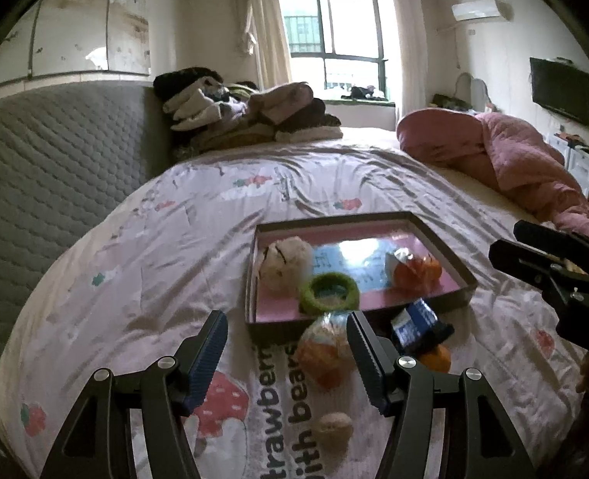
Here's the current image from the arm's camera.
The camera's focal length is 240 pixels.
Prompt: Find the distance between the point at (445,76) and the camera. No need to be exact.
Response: Approx. 217 cm

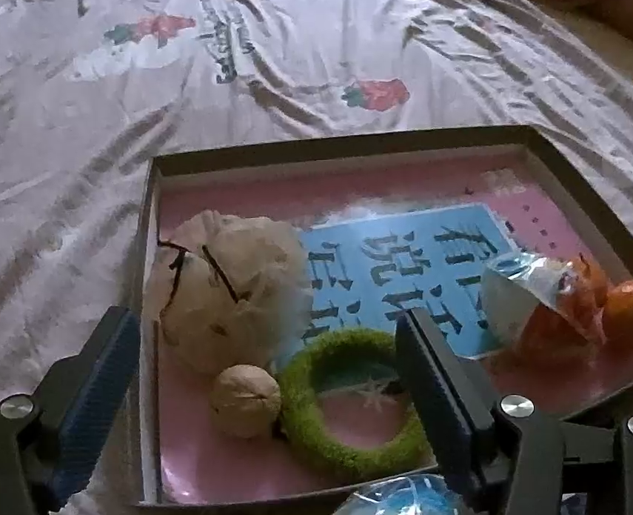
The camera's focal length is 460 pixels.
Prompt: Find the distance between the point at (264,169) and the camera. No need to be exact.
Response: Approx. 32 cm

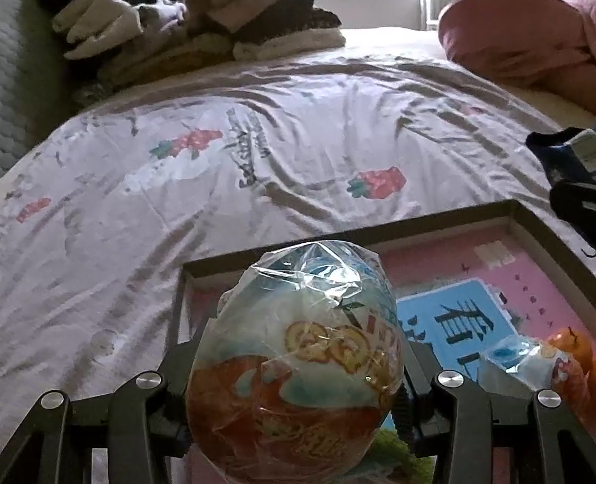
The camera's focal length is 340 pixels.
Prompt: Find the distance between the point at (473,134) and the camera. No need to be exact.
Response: Approx. 43 cm

